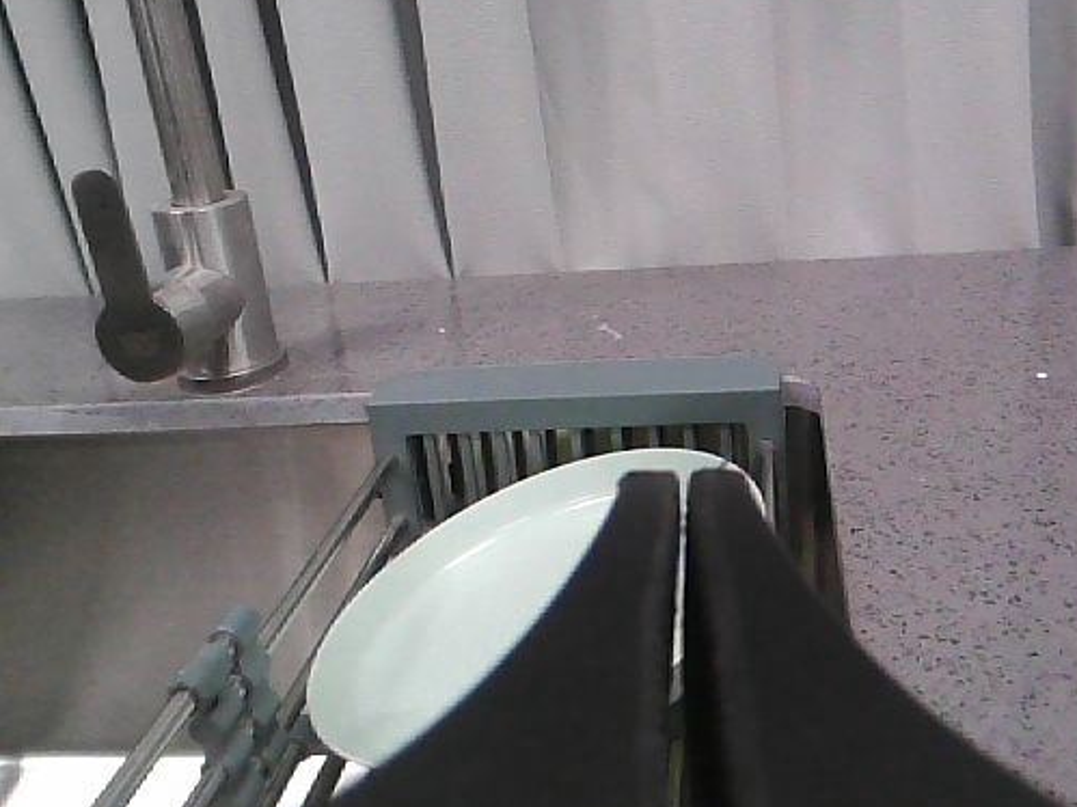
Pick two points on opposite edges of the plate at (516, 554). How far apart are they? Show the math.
Real size ≈ 17.0 cm
Opposite edges: (313, 726), (642, 449)
Apparent size = √((642 − 313)² + (726 − 449)²) = 430 px
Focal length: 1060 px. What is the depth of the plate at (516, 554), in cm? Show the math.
Distance = focal length × real size / apparent size = 1060 × 17.0 / 430 = 41.9 cm
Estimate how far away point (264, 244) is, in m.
0.656
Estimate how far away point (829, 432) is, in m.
0.461
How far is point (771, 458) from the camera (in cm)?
46.8
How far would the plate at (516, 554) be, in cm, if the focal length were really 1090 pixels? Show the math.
Distance = focal length × real size / apparent size = 1090 × 17.0 / 430 = 43.1 cm
